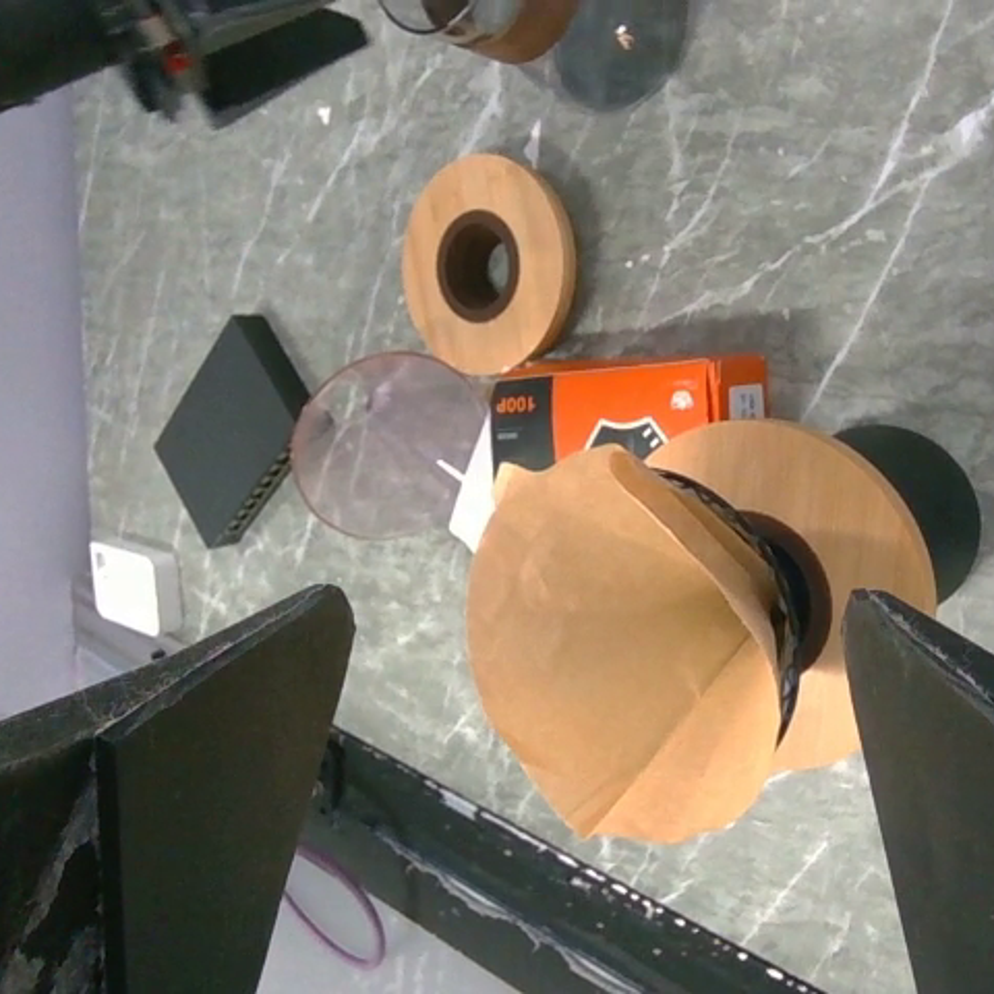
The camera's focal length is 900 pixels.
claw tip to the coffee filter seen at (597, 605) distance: 9.9cm
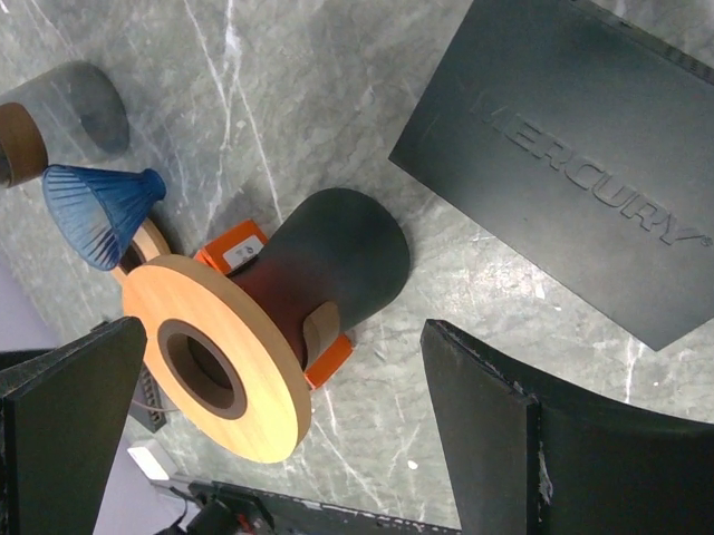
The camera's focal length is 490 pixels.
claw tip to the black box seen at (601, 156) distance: 15.2cm
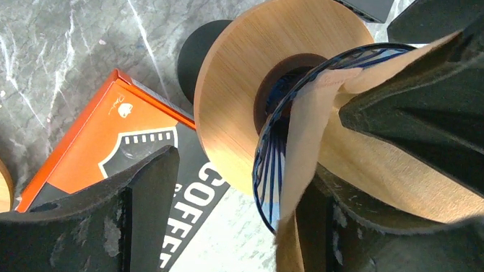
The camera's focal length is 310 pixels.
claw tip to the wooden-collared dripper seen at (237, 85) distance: 3.4cm
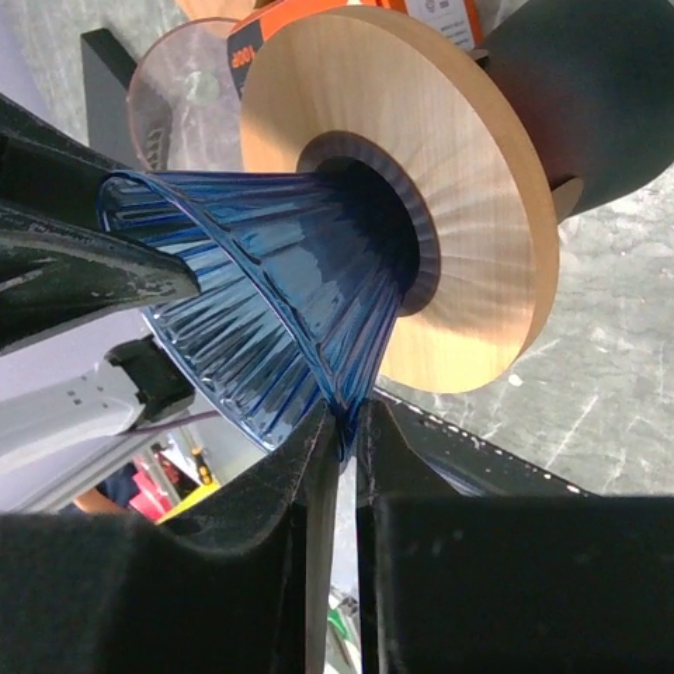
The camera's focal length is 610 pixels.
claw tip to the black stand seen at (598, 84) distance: 14.2cm
